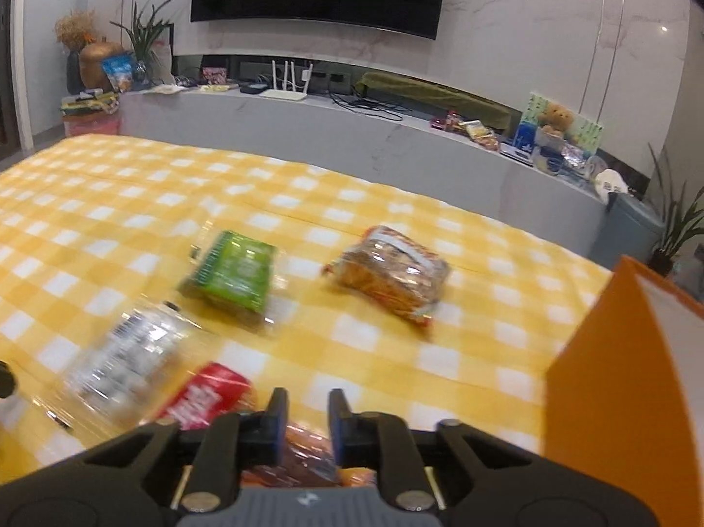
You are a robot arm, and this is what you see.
[request] Within the frame, could more equal-width items be lined up side by side to the right of the red packet at pixel x=215, y=392 than to its left?
[reply] Yes
[request] Scanning the photo from top to bottom, which of the green snack packet at pixel x=234, y=273 or the red packet at pixel x=215, y=392 would you reach last?
[reply] The red packet
